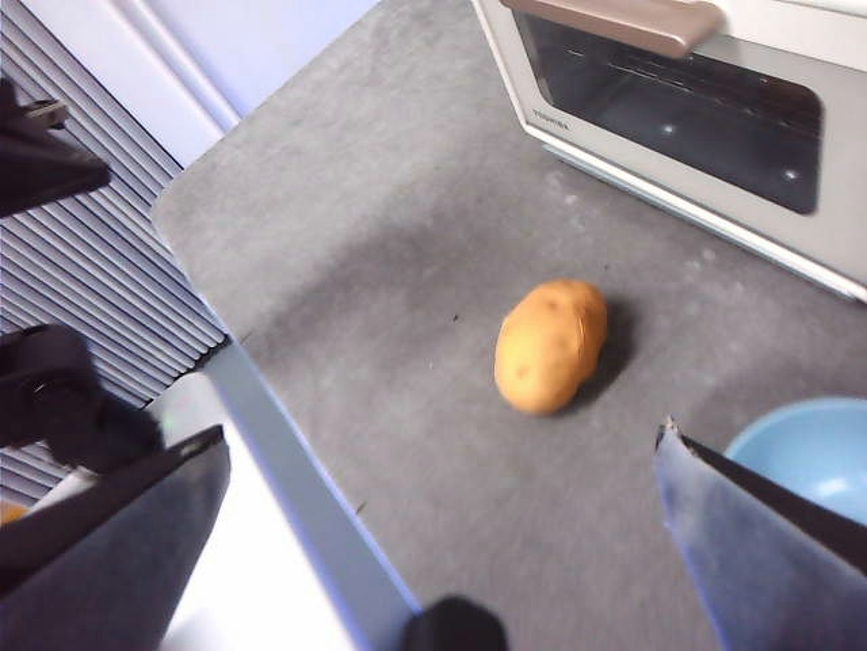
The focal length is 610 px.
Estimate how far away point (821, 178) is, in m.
0.305
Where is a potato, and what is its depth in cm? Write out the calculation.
Position in the image: (550, 345)
Opposite edges: (526, 413), (571, 279)
Size in the image = √((571 − 526)² + (413 − 279)²) = 141 px
Physical size ≈ 9.2 cm
Depth = focal length × physical size / size in the image = 610 × 9.2 / 141 = 39.8 cm
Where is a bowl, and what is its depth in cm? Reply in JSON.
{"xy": [813, 455], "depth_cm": 31.7}
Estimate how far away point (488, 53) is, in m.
0.666
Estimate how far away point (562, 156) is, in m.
0.504
